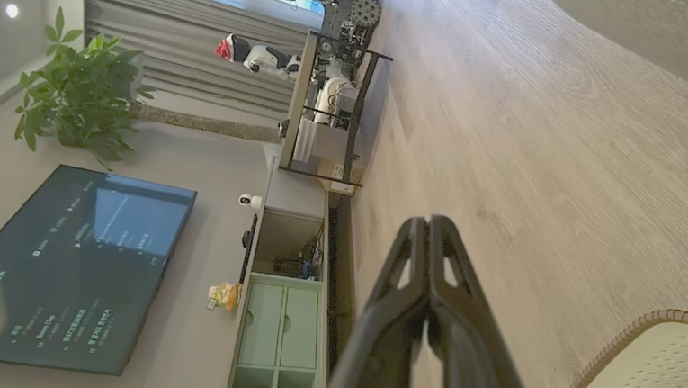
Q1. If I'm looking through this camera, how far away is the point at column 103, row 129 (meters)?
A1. About 3.40 m

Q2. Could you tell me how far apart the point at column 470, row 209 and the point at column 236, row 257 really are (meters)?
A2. About 1.76 m

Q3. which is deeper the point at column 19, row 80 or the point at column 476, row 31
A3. The point at column 19, row 80

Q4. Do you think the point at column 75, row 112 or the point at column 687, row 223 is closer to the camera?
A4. The point at column 687, row 223

